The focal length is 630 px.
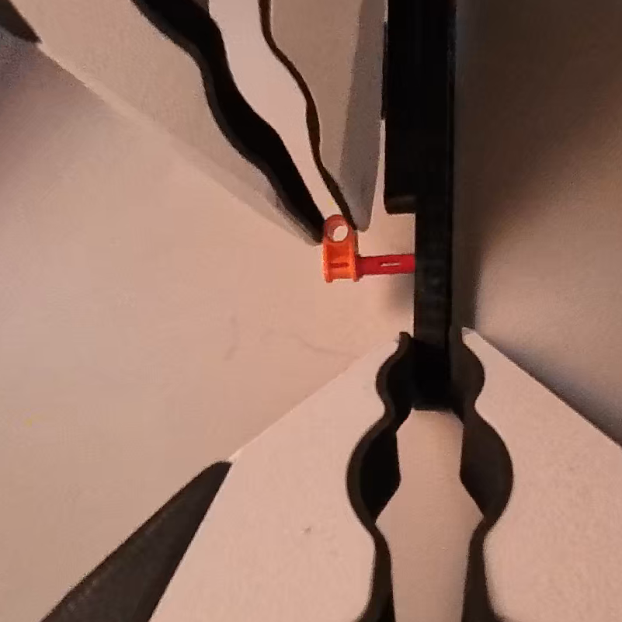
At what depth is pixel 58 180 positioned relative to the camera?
0.279 m

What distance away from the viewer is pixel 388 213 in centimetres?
17.2

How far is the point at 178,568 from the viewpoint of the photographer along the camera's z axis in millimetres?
78

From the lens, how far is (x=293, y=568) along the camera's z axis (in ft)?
0.246

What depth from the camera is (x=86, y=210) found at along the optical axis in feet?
0.862

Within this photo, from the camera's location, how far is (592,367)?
0.419 ft

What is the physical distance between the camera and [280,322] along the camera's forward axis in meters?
0.189

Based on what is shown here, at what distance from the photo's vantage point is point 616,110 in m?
0.138

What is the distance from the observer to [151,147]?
9.66 inches
